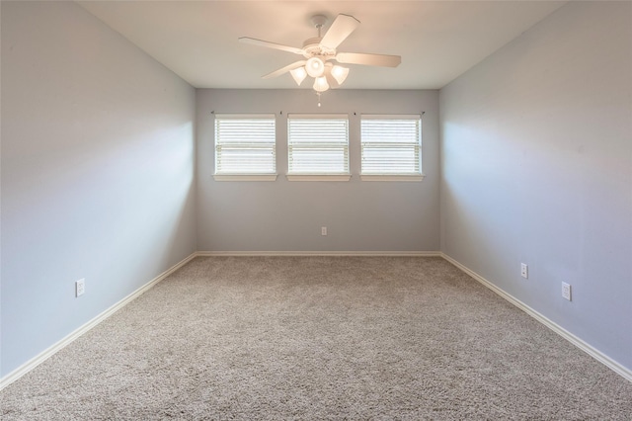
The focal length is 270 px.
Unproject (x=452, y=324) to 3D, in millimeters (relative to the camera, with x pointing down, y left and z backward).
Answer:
(884, -1060, -2057)

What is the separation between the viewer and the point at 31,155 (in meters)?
1.62

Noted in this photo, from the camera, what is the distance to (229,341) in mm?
1861

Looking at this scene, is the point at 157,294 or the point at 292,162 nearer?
the point at 157,294

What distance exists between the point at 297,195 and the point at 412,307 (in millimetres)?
2191

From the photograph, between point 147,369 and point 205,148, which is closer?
point 147,369

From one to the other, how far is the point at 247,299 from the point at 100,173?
64.2 inches

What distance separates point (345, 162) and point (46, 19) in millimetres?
3111

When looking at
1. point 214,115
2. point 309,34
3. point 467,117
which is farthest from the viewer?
point 214,115

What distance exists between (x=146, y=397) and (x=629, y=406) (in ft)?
7.90

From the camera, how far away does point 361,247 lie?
12.9ft

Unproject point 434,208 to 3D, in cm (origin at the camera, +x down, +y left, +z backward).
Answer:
(-4, -173, -389)

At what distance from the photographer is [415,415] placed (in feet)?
4.10

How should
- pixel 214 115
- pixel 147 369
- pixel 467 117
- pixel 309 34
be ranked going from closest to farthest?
pixel 147 369
pixel 309 34
pixel 467 117
pixel 214 115

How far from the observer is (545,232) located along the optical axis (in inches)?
82.9

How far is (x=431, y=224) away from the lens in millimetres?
3906

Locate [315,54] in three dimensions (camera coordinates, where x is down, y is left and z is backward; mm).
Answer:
(-1191, 4, -2033)

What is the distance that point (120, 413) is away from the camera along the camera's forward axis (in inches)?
50.0

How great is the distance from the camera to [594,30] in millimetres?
1691

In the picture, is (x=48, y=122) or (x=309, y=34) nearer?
(x=48, y=122)

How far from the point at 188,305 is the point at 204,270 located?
96cm

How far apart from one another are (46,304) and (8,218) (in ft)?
1.99

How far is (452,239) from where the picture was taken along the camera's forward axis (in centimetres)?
358
